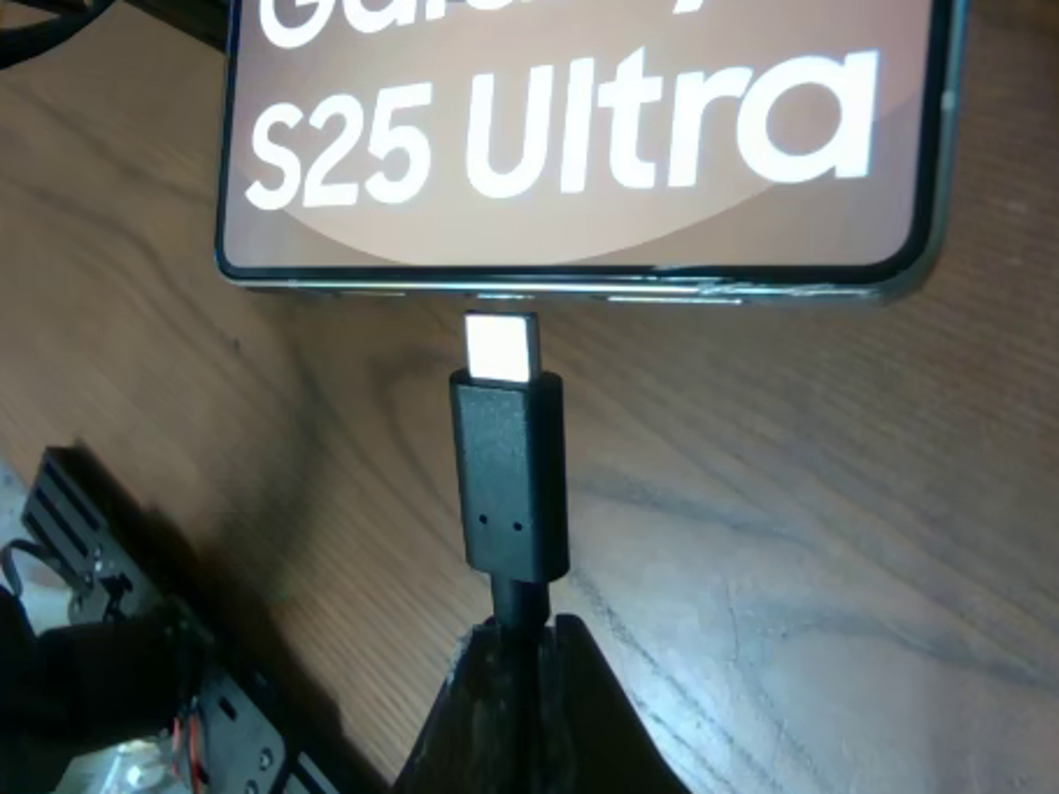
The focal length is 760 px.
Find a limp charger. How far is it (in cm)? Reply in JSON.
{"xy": [510, 466], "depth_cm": 9.1}
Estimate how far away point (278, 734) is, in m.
0.362
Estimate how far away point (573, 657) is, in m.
0.079
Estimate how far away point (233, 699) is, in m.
0.382
